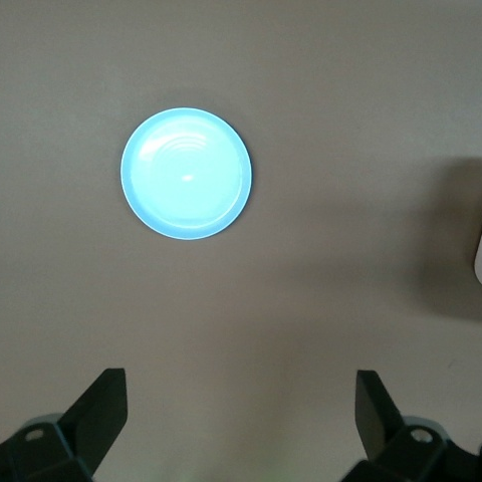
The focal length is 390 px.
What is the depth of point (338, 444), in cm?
67.5
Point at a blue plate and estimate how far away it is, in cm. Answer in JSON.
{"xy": [185, 160], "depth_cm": 56.1}
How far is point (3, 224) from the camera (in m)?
0.576
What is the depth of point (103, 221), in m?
0.581
